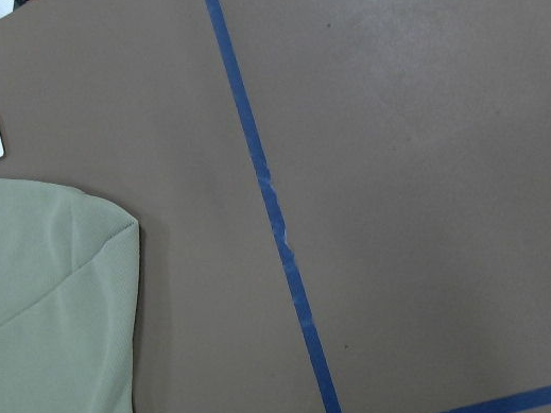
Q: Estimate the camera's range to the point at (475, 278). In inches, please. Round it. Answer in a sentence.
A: The point at (475, 278) sits 11 inches from the camera.
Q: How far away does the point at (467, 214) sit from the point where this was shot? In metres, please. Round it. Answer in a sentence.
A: The range from the camera to the point at (467, 214) is 0.30 metres.
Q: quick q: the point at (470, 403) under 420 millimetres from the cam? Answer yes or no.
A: Yes.
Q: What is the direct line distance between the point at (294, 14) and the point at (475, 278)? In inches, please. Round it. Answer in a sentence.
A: The distance from the point at (294, 14) to the point at (475, 278) is 9 inches.
